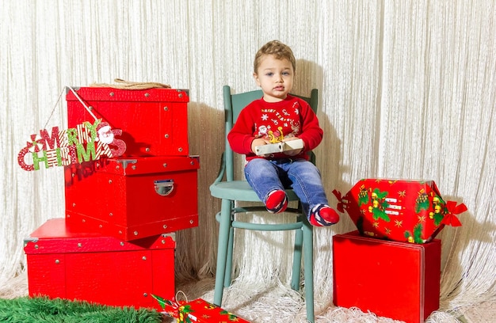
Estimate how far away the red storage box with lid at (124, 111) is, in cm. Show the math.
Opposite edges: (67, 121), (187, 123)
Physical size ≈ 39.0 cm
Size in pixels = √((187 - 67)² + (123 - 121)²) = 120 px
Focal length ≈ 430 px
Depth = focal length · physical size / size in pixels = 430 · 39.0 / 120 = 139.8 cm
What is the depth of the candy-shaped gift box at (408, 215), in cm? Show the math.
Opposite edges: (336, 205), (467, 210)
Physical size ≈ 38.9 cm
Size in pixels = √((467 - 336)² + (210 - 205)²) = 131 px
Depth = focal length · physical size / size in pixels = 430 · 38.9 / 131 = 127.7 cm
